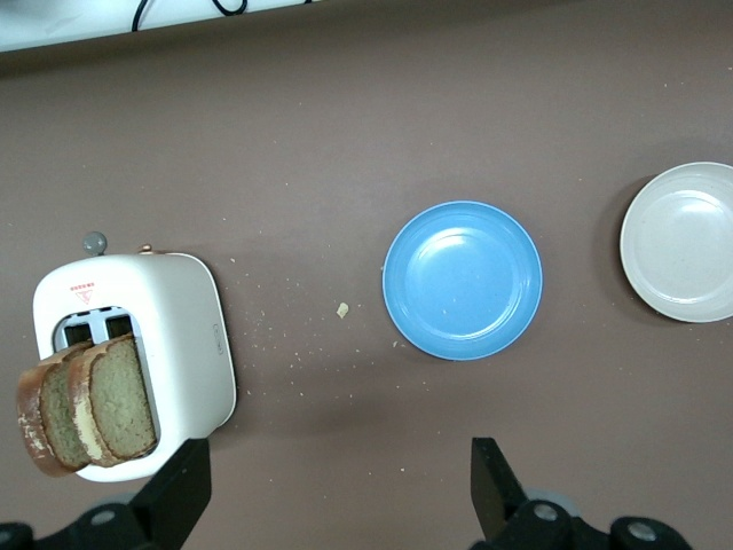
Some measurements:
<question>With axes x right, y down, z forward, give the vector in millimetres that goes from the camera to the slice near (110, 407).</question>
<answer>(-225, 111, 382)</answer>
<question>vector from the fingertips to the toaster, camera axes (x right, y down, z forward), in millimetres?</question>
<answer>(-202, -48, 265)</answer>
